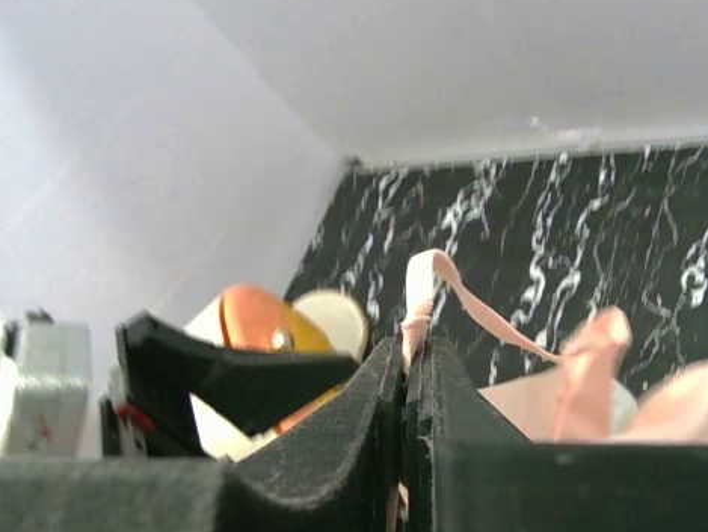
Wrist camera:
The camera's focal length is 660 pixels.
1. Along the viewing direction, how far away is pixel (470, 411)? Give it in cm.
About 9.5 cm.
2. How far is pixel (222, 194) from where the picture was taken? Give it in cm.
About 92.9 cm.
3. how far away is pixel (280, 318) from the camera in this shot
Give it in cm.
About 62.1 cm.
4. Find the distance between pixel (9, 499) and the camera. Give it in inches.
About 1.4 in.
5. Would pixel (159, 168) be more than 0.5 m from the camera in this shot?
Yes.
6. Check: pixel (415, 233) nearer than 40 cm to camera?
No.
